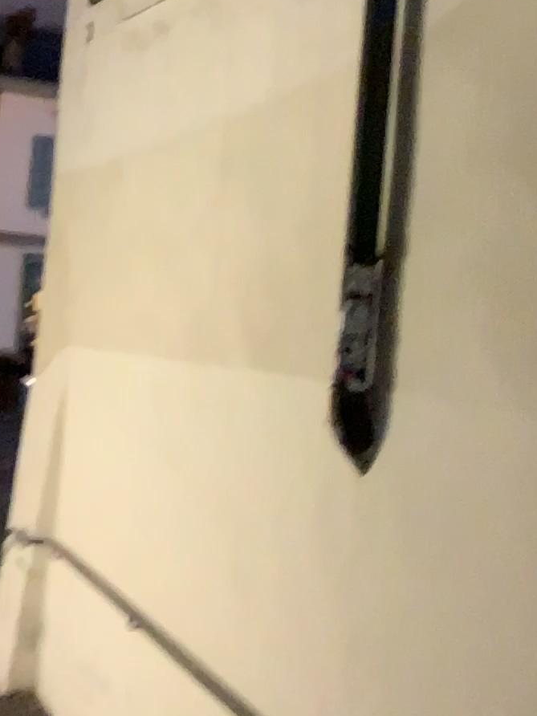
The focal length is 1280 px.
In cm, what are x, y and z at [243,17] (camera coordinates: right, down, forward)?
(-9, -130, 482)

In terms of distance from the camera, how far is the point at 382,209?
11.7 ft

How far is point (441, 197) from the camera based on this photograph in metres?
3.40

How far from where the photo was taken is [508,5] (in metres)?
3.14

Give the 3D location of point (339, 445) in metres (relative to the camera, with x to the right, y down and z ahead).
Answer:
(0.21, 0.25, 3.76)

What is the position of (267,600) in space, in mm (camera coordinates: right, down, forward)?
(-4, 786, 4282)

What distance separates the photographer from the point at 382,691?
3.54 meters

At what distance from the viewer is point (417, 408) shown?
137 inches

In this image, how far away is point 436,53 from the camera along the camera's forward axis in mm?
3454

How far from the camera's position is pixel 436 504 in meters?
3.35

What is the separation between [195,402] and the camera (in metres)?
5.03

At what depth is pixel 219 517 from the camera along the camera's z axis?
473 cm
